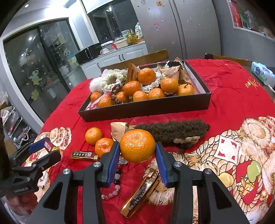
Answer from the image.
more distant of the dark tray near (146, 107) / the brown furry strip near (174, 129):
The dark tray
the tangerine near (137, 145) real width:
38 mm
the brown furry strip near (174, 129) to the dark tray near (146, 107) dist:
81 mm
